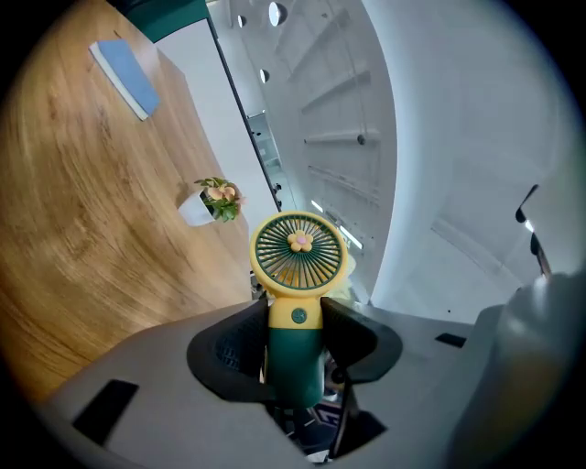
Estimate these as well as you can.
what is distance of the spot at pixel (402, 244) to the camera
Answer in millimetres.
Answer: The camera is 1930 mm from the spot at pixel (402, 244).
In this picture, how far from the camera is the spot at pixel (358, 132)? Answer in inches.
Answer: Roughly 106.6 in from the viewpoint.
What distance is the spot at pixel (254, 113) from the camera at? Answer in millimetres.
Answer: It's 4171 mm away.
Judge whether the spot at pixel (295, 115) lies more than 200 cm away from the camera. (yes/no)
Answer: Yes.
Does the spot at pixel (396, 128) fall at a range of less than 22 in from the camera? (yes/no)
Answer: No.
